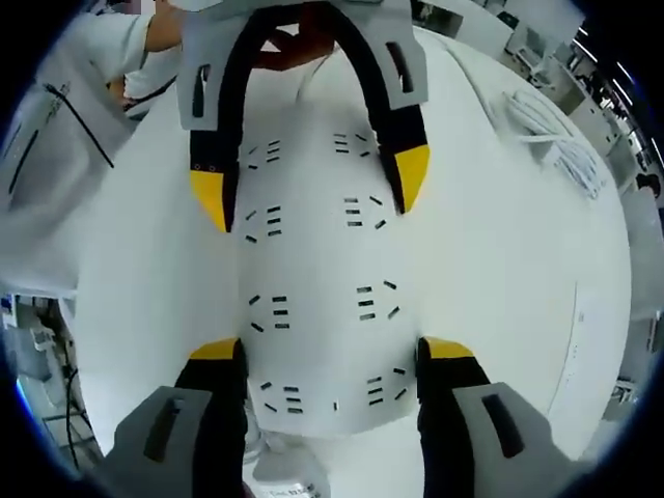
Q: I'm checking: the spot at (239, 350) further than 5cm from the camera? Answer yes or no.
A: Yes.
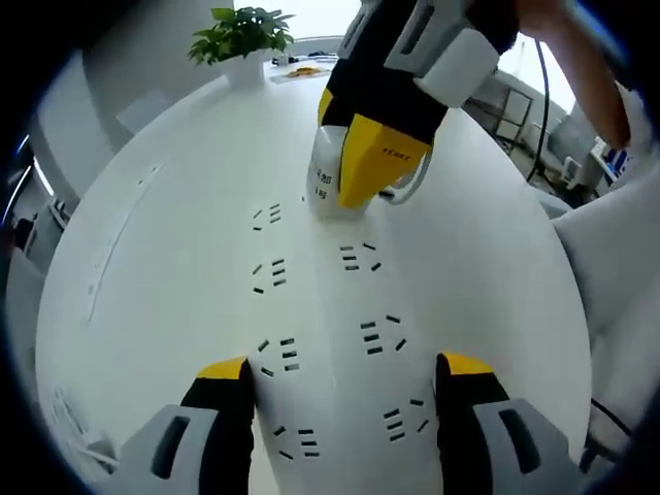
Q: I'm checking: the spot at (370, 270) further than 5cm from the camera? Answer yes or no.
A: Yes.
